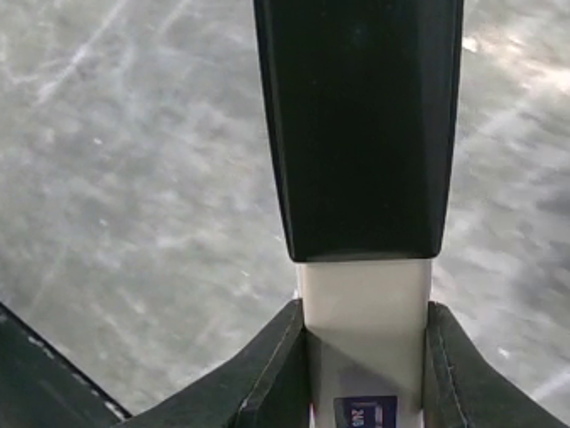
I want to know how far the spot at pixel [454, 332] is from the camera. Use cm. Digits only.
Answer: 11.8
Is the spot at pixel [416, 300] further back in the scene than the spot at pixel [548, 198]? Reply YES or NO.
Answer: NO
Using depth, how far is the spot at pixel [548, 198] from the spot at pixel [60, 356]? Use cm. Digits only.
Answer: 28.6
